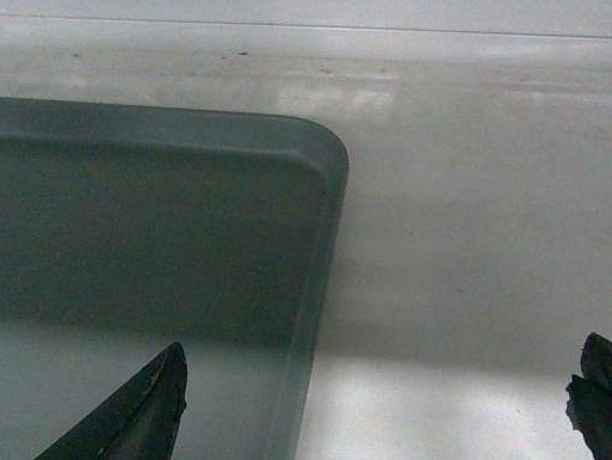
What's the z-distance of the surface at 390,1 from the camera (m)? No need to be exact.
0.26 m.
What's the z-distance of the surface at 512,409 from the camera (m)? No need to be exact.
0.13 m.
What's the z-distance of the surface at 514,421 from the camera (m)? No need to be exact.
0.13 m.
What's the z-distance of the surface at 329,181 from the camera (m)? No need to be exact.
0.20 m.
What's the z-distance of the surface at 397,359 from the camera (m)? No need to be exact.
0.15 m.
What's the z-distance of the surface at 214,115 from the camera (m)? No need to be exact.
0.23 m.
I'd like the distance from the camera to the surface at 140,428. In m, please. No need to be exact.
0.08 m.
